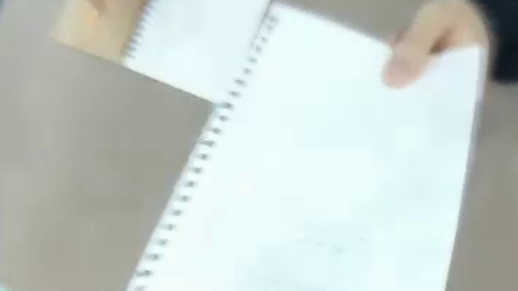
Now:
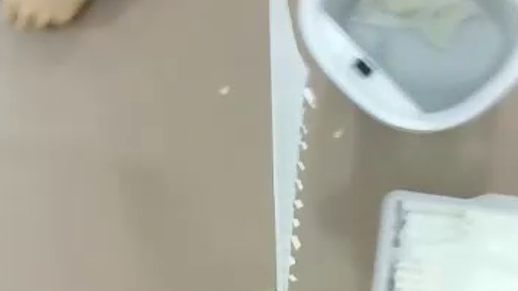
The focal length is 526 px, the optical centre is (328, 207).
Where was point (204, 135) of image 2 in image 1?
[515, 276]
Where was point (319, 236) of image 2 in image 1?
out of view
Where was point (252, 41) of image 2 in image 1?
out of view
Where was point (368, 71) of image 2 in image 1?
out of view
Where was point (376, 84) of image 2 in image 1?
out of view
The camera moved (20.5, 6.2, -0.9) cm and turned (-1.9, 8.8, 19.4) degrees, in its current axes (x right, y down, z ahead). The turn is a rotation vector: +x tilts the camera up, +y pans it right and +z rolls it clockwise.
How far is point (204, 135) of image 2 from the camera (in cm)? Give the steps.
In image 1: (515, 276)
Lens distortion: too large to triangulate
Depth by eye ≈ 44.4 cm
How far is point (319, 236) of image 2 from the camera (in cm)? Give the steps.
In image 1: out of view, so can't triangulate
Depth by eye ≈ 44.1 cm
